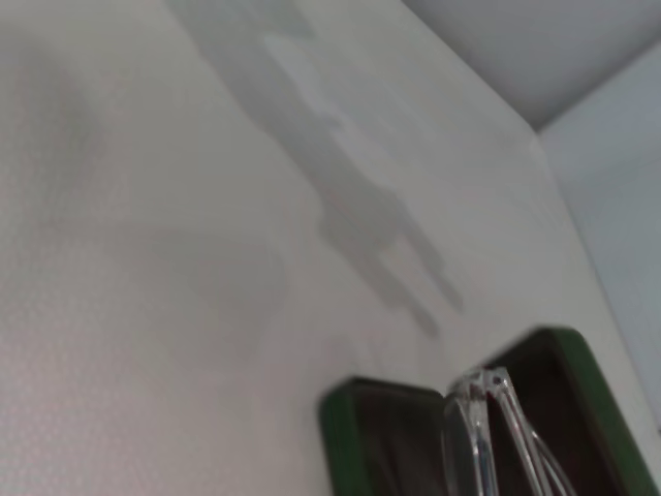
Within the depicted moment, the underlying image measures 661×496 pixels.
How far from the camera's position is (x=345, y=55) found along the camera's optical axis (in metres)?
0.43

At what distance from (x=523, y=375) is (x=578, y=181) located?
43.7 cm

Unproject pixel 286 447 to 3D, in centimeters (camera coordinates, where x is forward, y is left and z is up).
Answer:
(20.3, 1.6, -6.4)

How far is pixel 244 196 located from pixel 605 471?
0.16 m

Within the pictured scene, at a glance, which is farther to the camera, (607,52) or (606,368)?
(607,52)

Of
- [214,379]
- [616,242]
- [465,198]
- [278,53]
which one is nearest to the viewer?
[214,379]

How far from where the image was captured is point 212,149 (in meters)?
0.26

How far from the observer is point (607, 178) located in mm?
592

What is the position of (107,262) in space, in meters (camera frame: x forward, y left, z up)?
(0.190, 0.069, -0.004)

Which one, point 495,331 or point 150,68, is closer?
point 150,68

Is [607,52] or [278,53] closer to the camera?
[278,53]

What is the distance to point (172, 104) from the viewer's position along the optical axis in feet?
0.84

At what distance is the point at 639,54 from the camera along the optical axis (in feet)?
2.03

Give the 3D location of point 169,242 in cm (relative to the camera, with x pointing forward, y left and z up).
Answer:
(21.3, 5.7, 0.3)

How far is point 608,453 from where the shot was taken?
0.652 ft

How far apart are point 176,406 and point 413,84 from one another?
1.258ft

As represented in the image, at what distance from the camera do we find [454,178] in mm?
455

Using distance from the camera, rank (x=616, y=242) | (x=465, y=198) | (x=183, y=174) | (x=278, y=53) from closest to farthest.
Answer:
(x=183, y=174) → (x=278, y=53) → (x=465, y=198) → (x=616, y=242)

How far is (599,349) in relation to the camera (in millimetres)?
481

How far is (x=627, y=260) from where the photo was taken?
0.55m

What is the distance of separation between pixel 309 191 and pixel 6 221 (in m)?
0.15

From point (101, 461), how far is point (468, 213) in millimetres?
326

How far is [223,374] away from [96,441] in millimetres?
48
